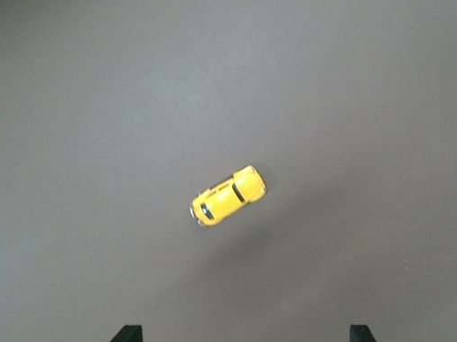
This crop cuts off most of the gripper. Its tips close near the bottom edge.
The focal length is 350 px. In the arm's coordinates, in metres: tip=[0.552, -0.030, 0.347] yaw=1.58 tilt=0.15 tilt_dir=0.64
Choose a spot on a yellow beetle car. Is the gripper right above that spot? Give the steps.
Yellow beetle car: at (223, 199)
Going straight down, the gripper lands at: (240, 195)
Offset right in the picture ~ -0.024 m
Offset up in the picture ~ -0.005 m
Picture right, in the arm's axes = (cos(yaw), sin(yaw)) = (cos(1.58), sin(1.58)) = (-0.009, 1.000)
Picture up, in the arm's axes = (-sin(yaw), cos(yaw)) = (-1.000, -0.009)
Move = offset right * picture right + offset up * picture up = -0.024 * (-0.009, 1.000) + (-0.005) * (-1.000, -0.009) = (0.005, -0.024) m
New position = tip + move = (0.552, -0.030) + (0.005, -0.024) = (0.557, -0.054) m
Distance to move = sqrt(0.005**2 + (-0.024)**2) = 0.025 m
Lined up (within 0.02 m)? 0.025 >= 0.02, so no
